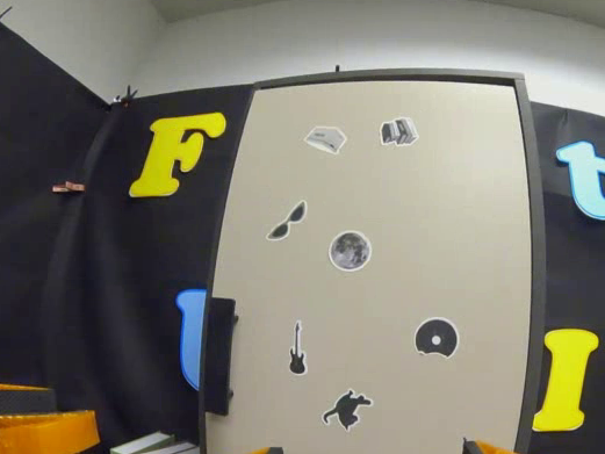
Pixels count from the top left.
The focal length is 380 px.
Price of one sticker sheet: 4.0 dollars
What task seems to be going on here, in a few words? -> No clear task; just facing a decorated board
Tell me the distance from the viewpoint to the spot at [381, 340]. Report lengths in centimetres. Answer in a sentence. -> The spot at [381, 340] has a depth from the camera of 32.4 cm.
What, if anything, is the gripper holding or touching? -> The gripper does not appear to be holding or touching anything.
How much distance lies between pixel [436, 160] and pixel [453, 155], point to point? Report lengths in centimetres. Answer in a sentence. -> The straight-line distance between pixel [436, 160] and pixel [453, 155] is 2.1 cm.
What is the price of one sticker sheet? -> One sticker sheet costs 4.0 dollars.
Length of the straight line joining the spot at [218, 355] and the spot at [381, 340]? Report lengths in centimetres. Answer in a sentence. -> Going straight from the spot at [218, 355] to the spot at [381, 340] covers 17.2 cm.
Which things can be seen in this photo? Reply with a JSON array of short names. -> ["pale board with dark frame", "moon sticker", "sunglasses sticker", "guitar sticker", "vinyl record sticker", "yellow letter F", "blue letters", "black curtain", "clothespin"]
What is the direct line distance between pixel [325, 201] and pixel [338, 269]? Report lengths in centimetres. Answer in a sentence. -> The estimated distance from pixel [338, 269] to pixel [325, 201] is 8.6 cm.
